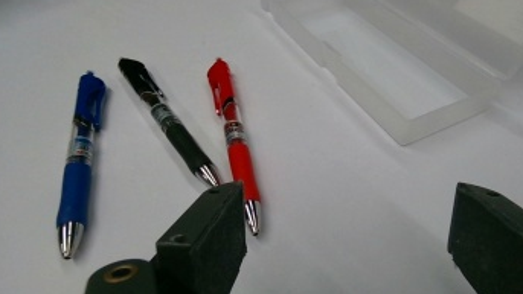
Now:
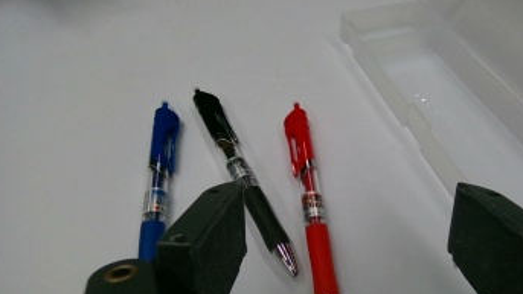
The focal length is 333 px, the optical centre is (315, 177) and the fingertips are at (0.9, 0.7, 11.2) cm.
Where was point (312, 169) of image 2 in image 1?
[234, 105]
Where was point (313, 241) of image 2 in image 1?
[234, 158]
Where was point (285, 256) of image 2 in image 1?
[208, 175]
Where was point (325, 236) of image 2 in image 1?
[247, 154]
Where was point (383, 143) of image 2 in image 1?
[303, 82]
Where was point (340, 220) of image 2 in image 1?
[263, 145]
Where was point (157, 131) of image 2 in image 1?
[82, 93]
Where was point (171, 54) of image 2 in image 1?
[97, 35]
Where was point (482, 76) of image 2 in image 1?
[391, 20]
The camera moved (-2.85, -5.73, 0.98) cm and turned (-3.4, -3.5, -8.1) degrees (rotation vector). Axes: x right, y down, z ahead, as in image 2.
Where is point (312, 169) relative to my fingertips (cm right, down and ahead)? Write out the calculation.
Match in image 1: (234, 105)
Lens distortion: small
Without the rotation = (234, 105) rotated by (3.4, 3.5, 8.1) degrees = (266, 76)
Disparity in y = 76 - 169 = -93 px
Pixels from centre = 76 - 177 = -101 px
Depth = (focal length * move down - pixels from centre * move ahead) / disparity = (333 * (-5.73) - (-101) * 0.98) / (-93) = (-1908.09 - (-98.98)) / (-93) = -1809.11 / (-93) = 19.5 cm
Right of the camera = (x - centre x) * depth / focal length = (312 - 315) * 19.5 / 333 = -0.2 cm
Down from the camera = (y - centre y) * depth / focal length = (169 - 177) * 19.5 / 333 = -0.5 cm
From the fingertips = (right, down, depth) - fingertips = (-0.2, -0.5, 19.5) - (0.9, 0.7, 11.2) = (-1.1, -1.2, 8.3) cm
Between the fingers? no
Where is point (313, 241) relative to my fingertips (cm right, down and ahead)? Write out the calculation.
Match in image 1: (234, 158)
Lens distortion: small
Without the rotation = (234, 158) rotated by (3.4, 3.5, 8.1) degrees = (260, 129)
Disparity in y = 129 - 241 = -112 px
Pixels from centre = 129 - 177 = -48 px
Depth = (focal length * move down - pixels from centre * move ahead) / disparity = (333 * (-5.73) - (-48) * 0.98) / (-112) = (-1908.09 - (-47.04)) / (-112) = -1861.05 / (-112) = 16.6 cm
Right of the camera = (x - centre x) * depth / focal length = (313 - 315) * 16.6 / 333 = -0.1 cm
Down from the camera = (y - centre y) * depth / focal length = (241 - 177) * 16.6 / 333 = 3.2 cm
From the fingertips = (right, down, depth) - fingertips = (-0.1, 3.2, 16.6) - (0.9, 0.7, 11.2) = (-1.0, 2.5, 5.4) cm
Between the fingers? no
